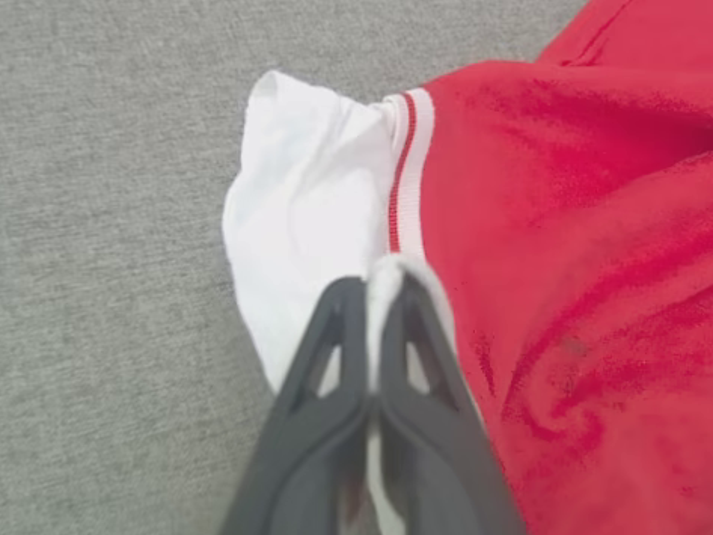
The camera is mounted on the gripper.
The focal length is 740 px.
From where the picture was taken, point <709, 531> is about 20 cm away.
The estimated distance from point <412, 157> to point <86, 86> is 10 cm.
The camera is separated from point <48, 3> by 24 cm.
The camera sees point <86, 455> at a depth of 18 cm.
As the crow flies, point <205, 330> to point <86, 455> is 4 cm.
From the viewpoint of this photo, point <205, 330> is 20 cm away.
